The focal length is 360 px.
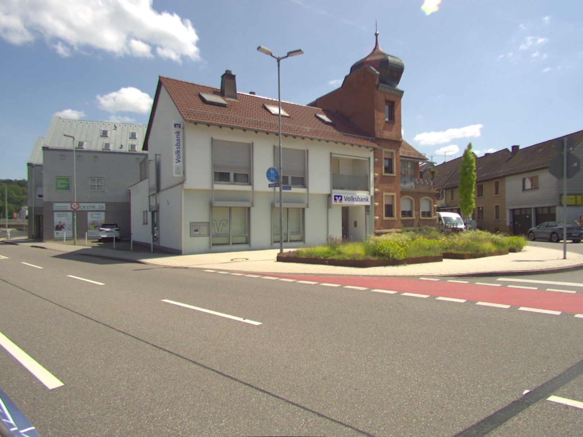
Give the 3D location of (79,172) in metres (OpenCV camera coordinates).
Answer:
(-20.07, -4.21, 34.18)

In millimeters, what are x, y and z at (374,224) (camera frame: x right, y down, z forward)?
(5236, 347, 23198)

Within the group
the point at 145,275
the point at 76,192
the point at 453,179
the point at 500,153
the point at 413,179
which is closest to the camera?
the point at 145,275

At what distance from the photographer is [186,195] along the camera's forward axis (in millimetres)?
16878

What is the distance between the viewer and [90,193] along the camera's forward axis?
34.5m

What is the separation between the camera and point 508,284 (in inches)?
327

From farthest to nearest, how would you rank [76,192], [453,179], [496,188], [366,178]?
[453,179], [496,188], [76,192], [366,178]

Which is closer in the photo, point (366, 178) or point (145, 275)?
point (145, 275)

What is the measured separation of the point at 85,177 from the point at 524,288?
36.6 metres

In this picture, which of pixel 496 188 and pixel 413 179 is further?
pixel 496 188

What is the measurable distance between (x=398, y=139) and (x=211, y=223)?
45.4 ft

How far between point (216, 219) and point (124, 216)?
70.3ft

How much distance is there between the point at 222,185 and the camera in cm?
1754

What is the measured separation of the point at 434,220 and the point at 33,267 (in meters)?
25.9

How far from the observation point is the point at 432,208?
93.6 feet

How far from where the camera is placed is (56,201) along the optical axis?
33.4 metres

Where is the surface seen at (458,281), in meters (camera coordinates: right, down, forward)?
(4.00, 1.47, 8.77)

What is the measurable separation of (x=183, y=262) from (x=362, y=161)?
13434 millimetres

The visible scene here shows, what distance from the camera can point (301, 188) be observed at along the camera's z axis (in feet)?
66.4

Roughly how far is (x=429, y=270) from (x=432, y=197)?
19.3 metres

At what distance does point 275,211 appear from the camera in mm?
20148

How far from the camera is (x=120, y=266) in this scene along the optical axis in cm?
1462

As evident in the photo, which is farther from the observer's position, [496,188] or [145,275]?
[496,188]
